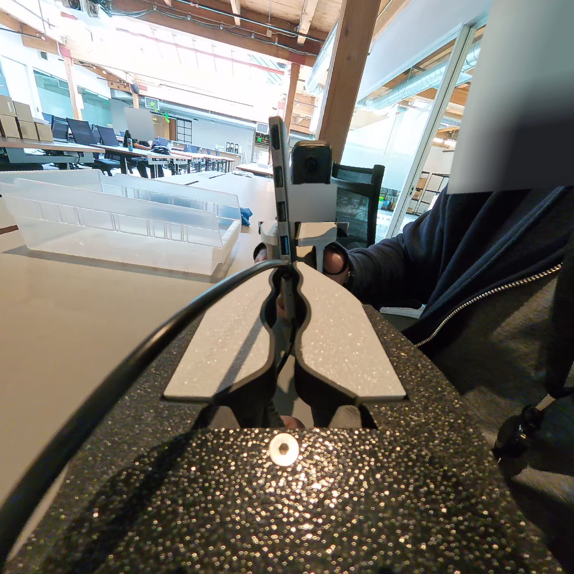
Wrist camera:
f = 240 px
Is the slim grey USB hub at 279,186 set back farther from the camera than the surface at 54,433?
Nope
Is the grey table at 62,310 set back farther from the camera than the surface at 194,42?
Nope
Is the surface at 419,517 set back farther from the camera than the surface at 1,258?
Nope
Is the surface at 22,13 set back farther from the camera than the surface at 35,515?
Yep
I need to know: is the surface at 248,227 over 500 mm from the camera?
Yep
